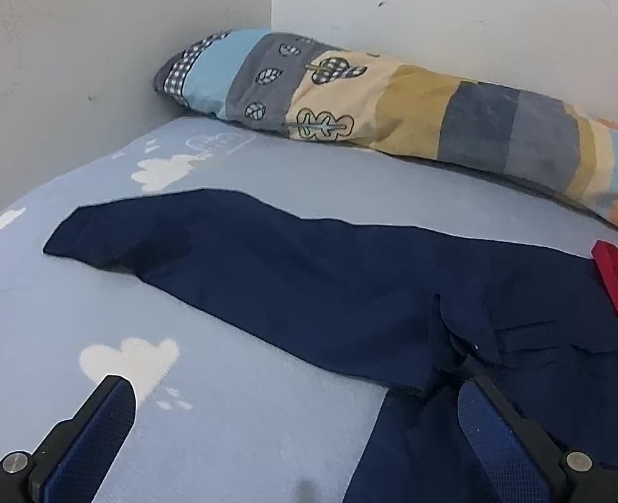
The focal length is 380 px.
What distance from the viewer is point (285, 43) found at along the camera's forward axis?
2.252 feet

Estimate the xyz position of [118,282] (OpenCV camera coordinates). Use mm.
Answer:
(-201, 32, 368)

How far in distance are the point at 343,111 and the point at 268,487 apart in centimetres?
56.6

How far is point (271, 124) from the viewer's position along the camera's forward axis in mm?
677

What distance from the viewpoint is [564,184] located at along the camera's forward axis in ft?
1.581

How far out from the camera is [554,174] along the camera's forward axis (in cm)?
48.3

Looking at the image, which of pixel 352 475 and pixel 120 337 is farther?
pixel 120 337

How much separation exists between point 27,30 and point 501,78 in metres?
1.111

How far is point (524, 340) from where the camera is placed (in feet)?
0.962

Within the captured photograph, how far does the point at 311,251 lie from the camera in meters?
0.394

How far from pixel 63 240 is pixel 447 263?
0.460 m

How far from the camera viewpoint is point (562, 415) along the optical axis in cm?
22.4

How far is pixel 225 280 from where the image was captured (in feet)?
1.187

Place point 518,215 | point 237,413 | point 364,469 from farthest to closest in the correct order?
point 518,215, point 237,413, point 364,469

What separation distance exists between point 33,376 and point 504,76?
115.6cm

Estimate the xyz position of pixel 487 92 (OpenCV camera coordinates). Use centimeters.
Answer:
(30.0, -26.9, 55.4)

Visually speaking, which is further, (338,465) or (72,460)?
(338,465)

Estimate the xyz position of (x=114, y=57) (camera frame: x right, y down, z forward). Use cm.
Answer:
(-40.0, -40.9, 64.9)

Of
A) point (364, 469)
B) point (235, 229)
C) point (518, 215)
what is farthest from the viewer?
point (518, 215)

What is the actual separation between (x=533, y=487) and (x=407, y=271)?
323mm

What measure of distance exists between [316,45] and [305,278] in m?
0.554

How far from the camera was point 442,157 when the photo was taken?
1.886 feet
